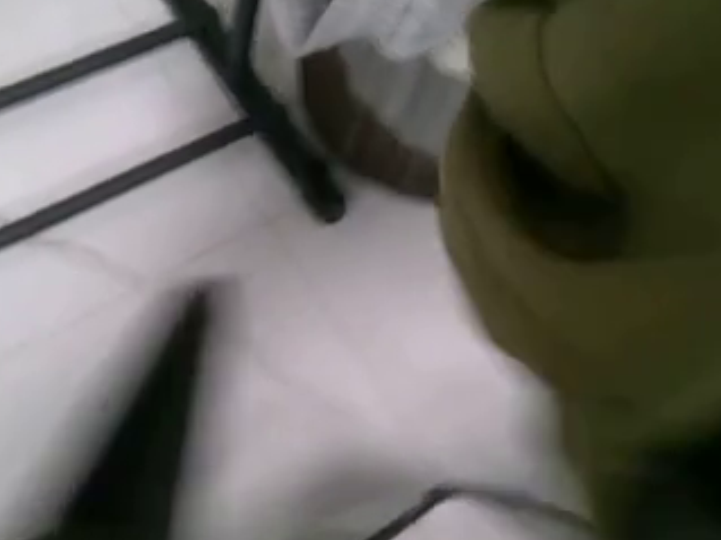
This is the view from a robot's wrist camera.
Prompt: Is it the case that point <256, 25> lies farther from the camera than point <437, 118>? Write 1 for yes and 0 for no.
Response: 1

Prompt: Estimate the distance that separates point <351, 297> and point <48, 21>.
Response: 46.8cm.

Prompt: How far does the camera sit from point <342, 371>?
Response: 74.5cm.

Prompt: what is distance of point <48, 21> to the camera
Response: 82.3cm.

